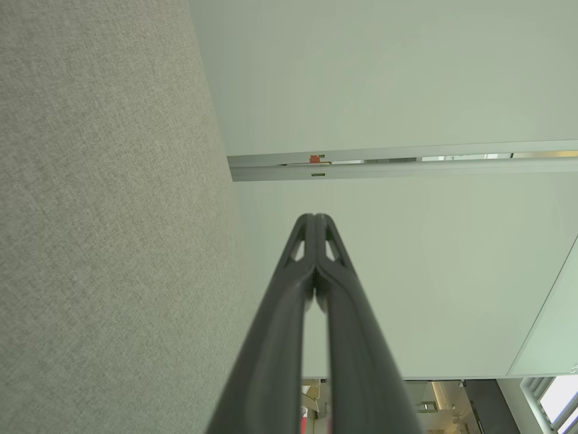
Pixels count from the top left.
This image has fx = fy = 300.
Point x=70, y=129 sits 16.9 centimeters from the camera.
The depth of point x=30, y=209 is 14.9 centimeters.
In the real scene, point x=214, y=257 and point x=30, y=209 are separated by 21.7 centimeters, point to point.
